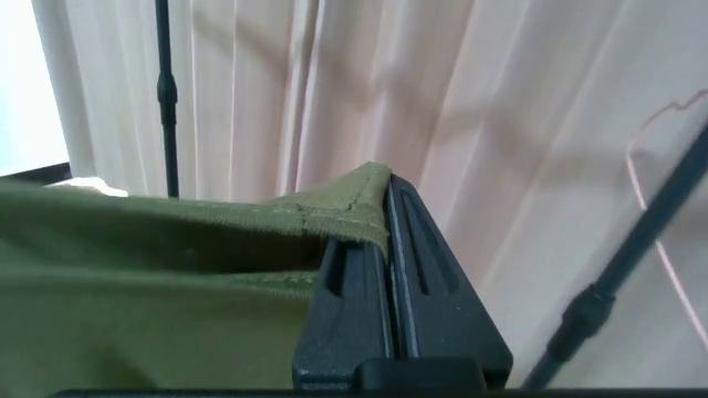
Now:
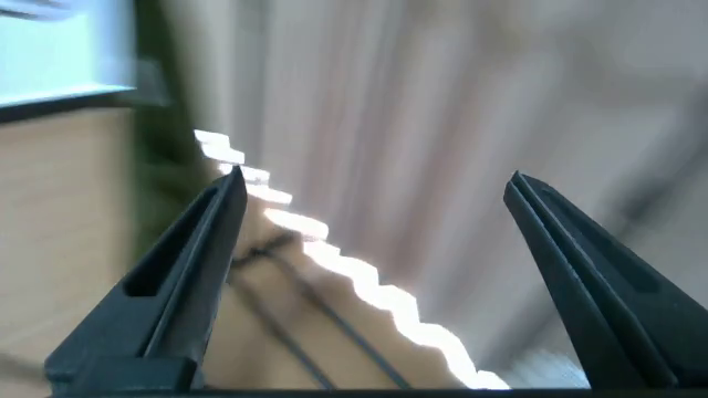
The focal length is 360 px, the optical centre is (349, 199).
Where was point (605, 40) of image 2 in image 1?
[517, 121]
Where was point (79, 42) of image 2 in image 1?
out of view
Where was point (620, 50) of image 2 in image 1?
[532, 130]
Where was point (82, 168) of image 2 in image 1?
out of view
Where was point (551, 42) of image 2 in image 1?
[468, 123]
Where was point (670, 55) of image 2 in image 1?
[577, 135]
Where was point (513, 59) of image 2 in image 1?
[435, 139]
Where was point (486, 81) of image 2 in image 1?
[412, 161]
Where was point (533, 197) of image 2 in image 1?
on the gripper
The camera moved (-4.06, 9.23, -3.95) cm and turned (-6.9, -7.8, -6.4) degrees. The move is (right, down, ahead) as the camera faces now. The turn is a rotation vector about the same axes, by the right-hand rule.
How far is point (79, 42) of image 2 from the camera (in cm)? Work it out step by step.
Match in image 1: out of view, so can't triangulate
Depth ~ 151.4 cm
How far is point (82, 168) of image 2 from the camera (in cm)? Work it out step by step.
Match in image 1: out of view, so can't triangulate
Depth ~ 129.1 cm
